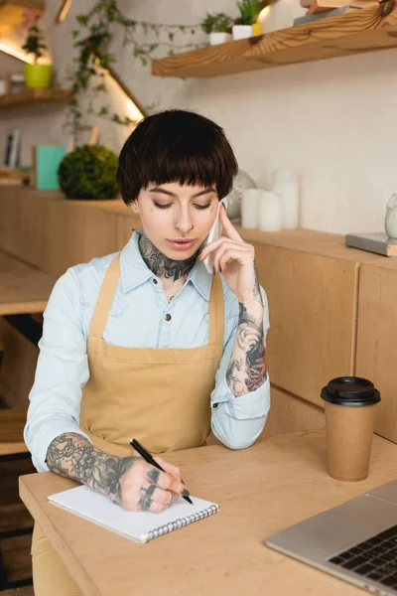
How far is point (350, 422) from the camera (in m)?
1.412
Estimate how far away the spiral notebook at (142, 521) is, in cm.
123.4
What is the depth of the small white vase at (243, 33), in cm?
256.2
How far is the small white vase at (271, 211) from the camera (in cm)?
250.2
